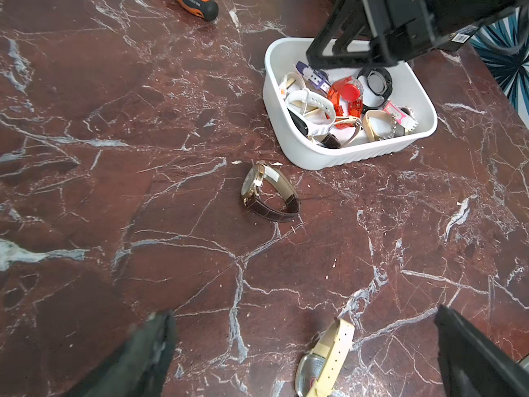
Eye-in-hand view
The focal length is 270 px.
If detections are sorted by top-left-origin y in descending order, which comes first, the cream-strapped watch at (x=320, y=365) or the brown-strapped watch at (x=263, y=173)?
the cream-strapped watch
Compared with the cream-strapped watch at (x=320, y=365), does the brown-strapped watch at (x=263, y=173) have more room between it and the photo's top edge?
no
